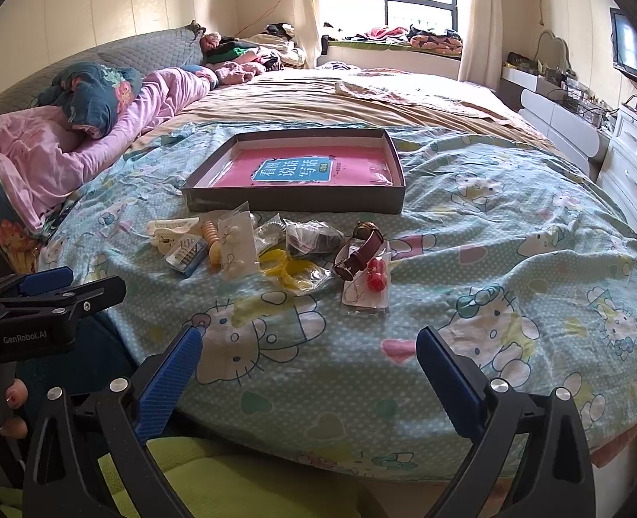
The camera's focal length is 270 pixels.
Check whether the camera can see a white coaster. no
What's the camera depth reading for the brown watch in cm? 23.1
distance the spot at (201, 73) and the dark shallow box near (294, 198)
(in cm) 141.4
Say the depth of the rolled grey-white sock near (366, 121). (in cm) not in frame
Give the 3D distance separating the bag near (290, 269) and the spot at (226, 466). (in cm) 20.6
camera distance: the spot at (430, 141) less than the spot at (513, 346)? no
